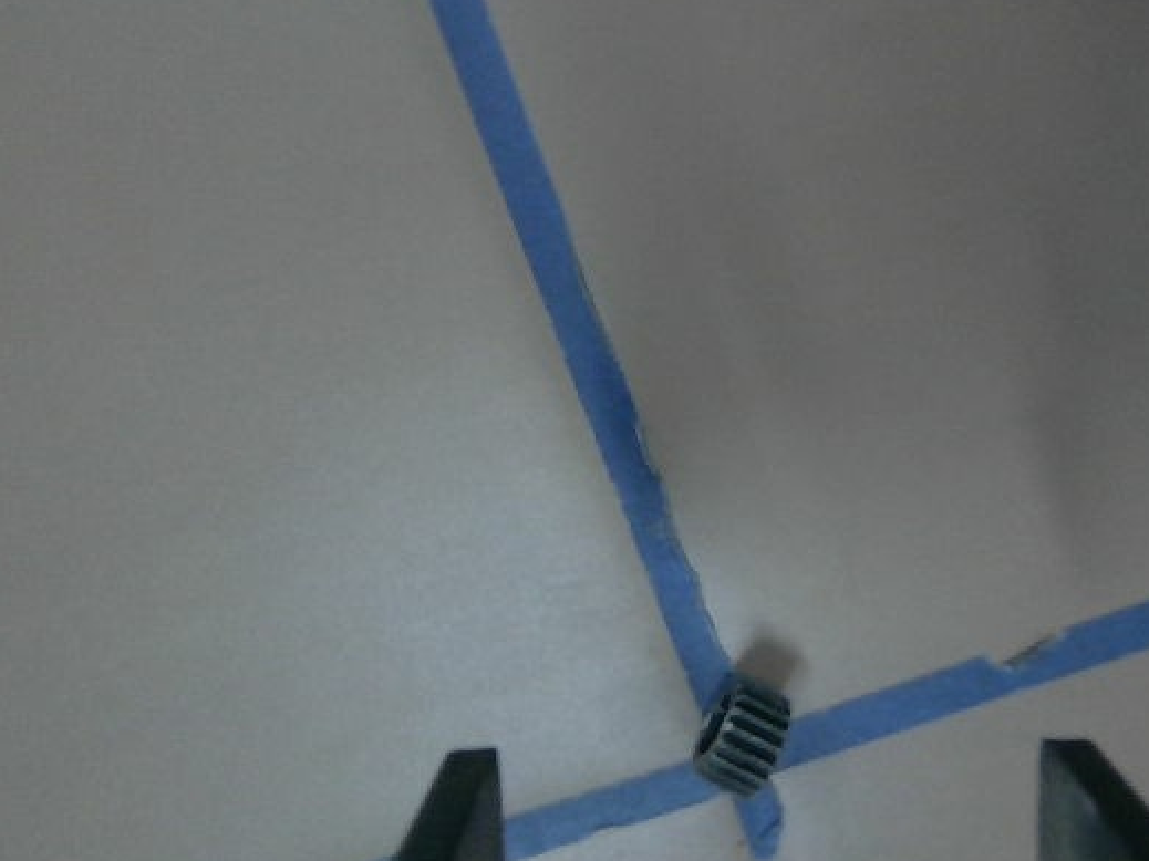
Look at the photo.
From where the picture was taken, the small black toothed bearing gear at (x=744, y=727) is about 21 centimetres away.
